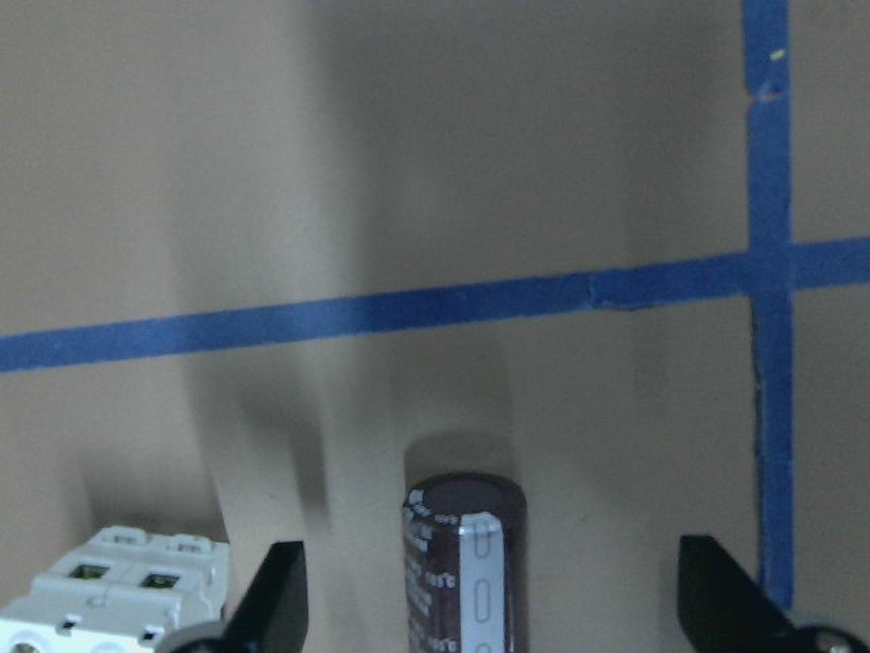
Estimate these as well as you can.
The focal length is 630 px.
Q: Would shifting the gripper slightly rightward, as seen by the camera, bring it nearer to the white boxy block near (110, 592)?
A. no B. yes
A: A
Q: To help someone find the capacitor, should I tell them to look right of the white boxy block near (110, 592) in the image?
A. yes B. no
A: A
